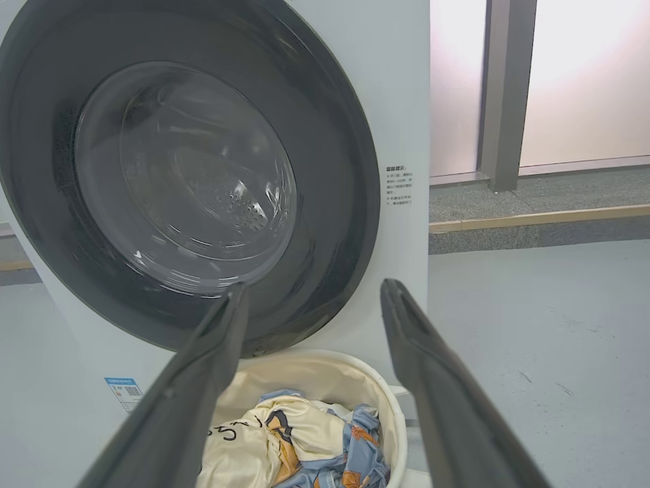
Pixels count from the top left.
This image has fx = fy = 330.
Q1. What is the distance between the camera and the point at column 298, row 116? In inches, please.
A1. 13.8 in

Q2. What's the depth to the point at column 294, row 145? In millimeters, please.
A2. 369 mm

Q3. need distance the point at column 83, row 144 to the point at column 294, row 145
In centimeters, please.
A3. 28.2 cm

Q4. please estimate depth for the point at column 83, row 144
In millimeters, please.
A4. 414 mm

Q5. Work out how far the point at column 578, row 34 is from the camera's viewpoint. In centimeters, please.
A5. 111.3 cm

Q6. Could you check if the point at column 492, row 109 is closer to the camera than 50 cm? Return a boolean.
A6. False

